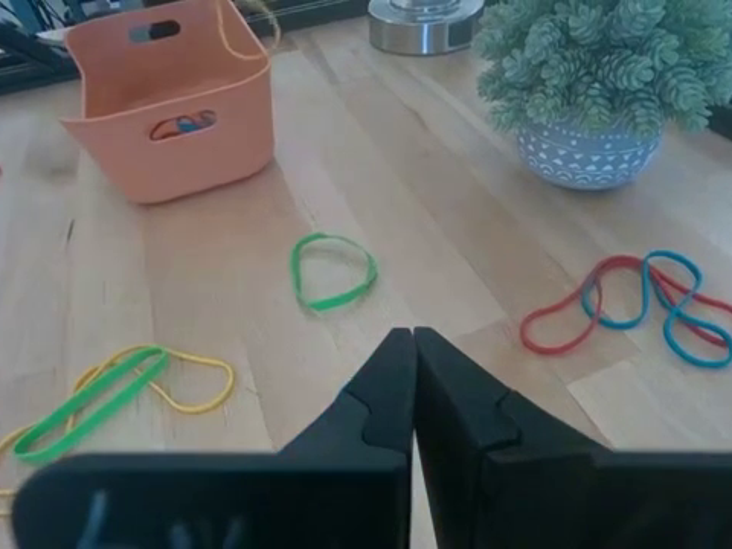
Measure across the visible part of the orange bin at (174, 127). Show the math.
True size ≈ 12.9 cm
Edge pixels: (64, 123), (269, 80)
Size in pixels = √((269 - 64)² + (123 - 80)²) = 209 px
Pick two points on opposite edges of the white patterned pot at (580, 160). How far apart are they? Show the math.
True size ≈ 7.8 cm
Edge pixels: (520, 152), (646, 163)
Size in pixels = √((646 - 520)² + (163 - 152)²) = 126 px
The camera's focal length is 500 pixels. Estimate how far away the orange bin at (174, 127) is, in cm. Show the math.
Distance from the camera = focal length · true size / size in pixels = 500 · 12.9 / 209 = 30.9 cm
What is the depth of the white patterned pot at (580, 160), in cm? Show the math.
Distance from the camera = focal length · true size / size in pixels = 500 · 7.8 / 126 = 31.0 cm
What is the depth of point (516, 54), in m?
0.29
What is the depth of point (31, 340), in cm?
28.6
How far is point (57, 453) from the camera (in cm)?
23.4
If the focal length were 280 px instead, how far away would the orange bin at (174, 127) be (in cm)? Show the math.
Distance from the camera = focal length · true size / size in pixels = 280 · 12.9 / 209 = 17.3 cm
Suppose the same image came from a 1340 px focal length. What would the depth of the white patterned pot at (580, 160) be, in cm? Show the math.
Distance from the camera = focal length · true size / size in pixels = 1340 · 7.8 / 126 = 83.0 cm
